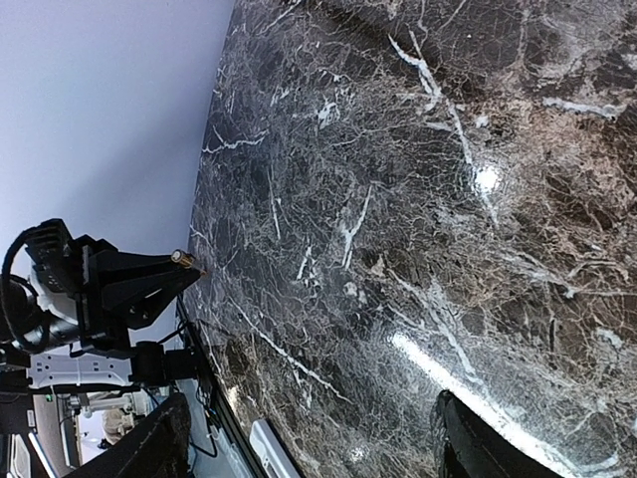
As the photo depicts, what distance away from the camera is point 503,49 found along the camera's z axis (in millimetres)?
157

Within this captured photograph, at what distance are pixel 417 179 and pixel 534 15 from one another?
13.3 centimetres

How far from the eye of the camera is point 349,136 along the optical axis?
0.274 meters

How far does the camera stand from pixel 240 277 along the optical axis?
46.0cm

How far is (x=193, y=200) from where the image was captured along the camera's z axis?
0.720m

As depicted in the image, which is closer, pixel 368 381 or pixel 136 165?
pixel 368 381

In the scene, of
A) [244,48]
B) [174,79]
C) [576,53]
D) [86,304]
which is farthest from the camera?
[174,79]

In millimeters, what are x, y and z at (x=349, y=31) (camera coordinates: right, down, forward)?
(37, -189, 270)

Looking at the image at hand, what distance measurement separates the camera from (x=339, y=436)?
27.7 centimetres

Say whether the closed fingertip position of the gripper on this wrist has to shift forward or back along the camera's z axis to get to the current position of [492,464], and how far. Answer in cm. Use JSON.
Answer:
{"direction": "back", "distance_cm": 3.8}

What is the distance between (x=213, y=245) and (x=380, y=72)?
1.333 ft

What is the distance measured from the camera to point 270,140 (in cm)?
39.0

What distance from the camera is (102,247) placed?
256 mm

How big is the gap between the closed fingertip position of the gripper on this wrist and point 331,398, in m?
0.217

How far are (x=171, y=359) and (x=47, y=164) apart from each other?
1.513 ft

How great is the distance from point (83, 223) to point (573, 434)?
793 millimetres

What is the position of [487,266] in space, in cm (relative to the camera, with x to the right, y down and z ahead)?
(10.0, 1.5, 17.4)

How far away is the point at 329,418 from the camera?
0.952ft

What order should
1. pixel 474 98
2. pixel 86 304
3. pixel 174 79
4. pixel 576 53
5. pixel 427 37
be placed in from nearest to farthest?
1. pixel 576 53
2. pixel 474 98
3. pixel 427 37
4. pixel 86 304
5. pixel 174 79

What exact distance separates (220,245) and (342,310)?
0.303 metres

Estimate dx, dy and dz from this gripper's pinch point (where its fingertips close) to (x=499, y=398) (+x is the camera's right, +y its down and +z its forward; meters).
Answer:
(0.108, 0.039, 0.067)

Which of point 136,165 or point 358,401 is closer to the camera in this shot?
point 358,401

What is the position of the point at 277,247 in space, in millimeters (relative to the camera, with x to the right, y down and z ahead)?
(-35, 8, 374)

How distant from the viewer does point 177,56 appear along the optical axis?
58.0cm

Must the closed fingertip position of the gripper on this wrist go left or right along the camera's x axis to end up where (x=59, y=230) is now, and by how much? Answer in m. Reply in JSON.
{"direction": "left", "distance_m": 0.155}

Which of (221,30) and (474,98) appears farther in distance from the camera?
(221,30)

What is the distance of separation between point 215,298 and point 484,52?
0.507m
